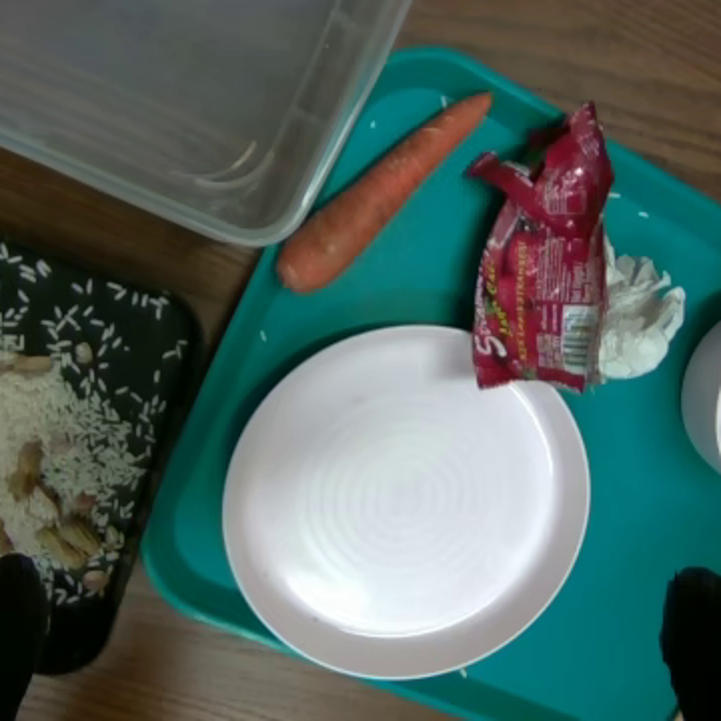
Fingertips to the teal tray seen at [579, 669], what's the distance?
34.7 centimetres
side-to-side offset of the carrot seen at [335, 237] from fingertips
0.9 centimetres left
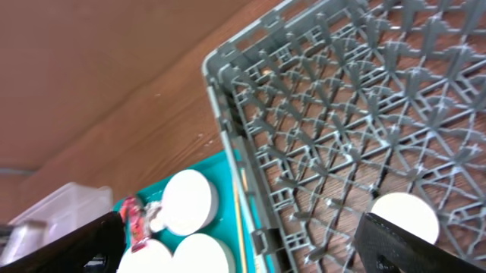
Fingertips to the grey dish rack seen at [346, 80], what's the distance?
39.4 centimetres
